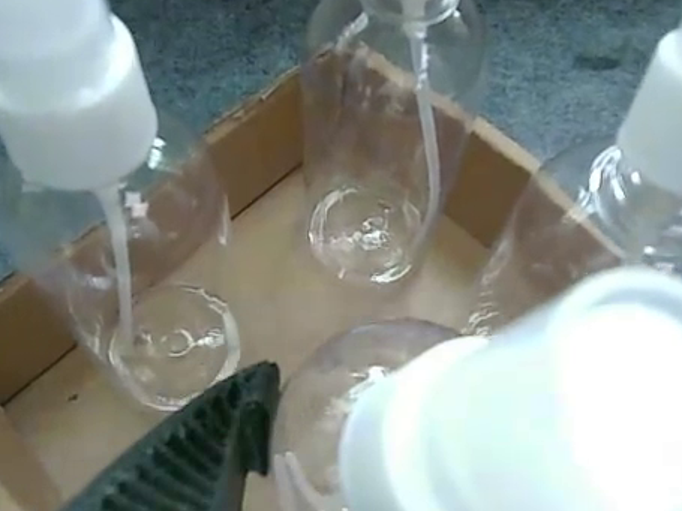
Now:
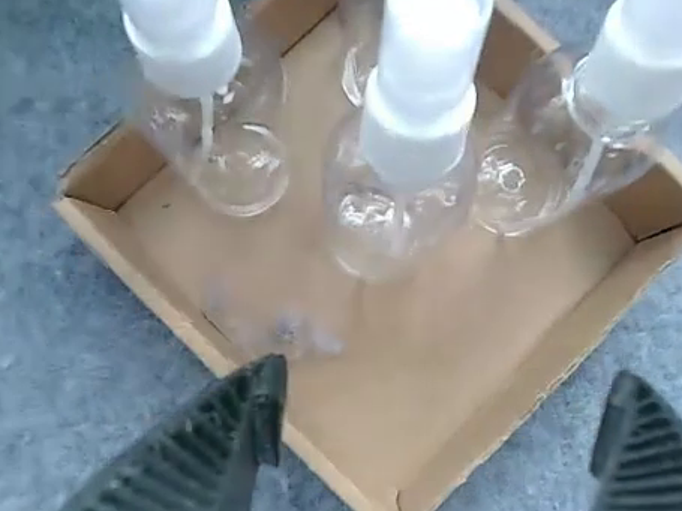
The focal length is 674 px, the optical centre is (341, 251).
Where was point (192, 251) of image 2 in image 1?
[101, 460]
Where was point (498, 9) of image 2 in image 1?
[493, 148]
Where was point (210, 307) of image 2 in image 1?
out of view
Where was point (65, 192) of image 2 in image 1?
out of view
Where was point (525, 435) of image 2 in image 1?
out of view
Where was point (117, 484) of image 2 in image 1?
on the gripper
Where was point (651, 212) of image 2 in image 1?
out of view
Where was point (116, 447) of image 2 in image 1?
out of view
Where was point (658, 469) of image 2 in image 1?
on the gripper
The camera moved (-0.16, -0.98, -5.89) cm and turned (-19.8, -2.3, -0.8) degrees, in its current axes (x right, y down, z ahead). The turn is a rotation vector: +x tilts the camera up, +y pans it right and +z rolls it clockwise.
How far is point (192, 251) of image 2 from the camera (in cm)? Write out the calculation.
In image 1: (101, 460)
Lens distortion: small
Corrected for the turn = (101, 460) rotated by (19.8, 2.3, 0.8) degrees = (140, 217)
Disparity in x = 140 - 192 = -52 px
Pixels from centre = 140 - 341 = -201 px
Depth = (focal length · move right - pixels from centre · move ahead) / disparity = (674 · (-0.16) - (-201) · (-5.89)) / (-52) = (-107.84 - 1183.89) / (-52) = -1291.73 / (-52) = 24.8 cm
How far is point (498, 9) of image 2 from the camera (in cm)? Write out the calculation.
In image 1: (493, 148)
Lens distortion: small
Corrected for the turn = (493, 148) rotated by (19.8, 2.3, 0.8) degrees = (546, -115)
Disparity in y = -115 - 9 = -124 px
Pixels from centre = -115 - 251 = -366 px
Depth = (focal length · move down - pixels from centre · move ahead) / disparity = (674 · (-0.98) - (-366) · (-5.89)) / (-124) = (-660.52 - 2155.74) / (-124) = -2816.26 / (-124) = 22.7 cm
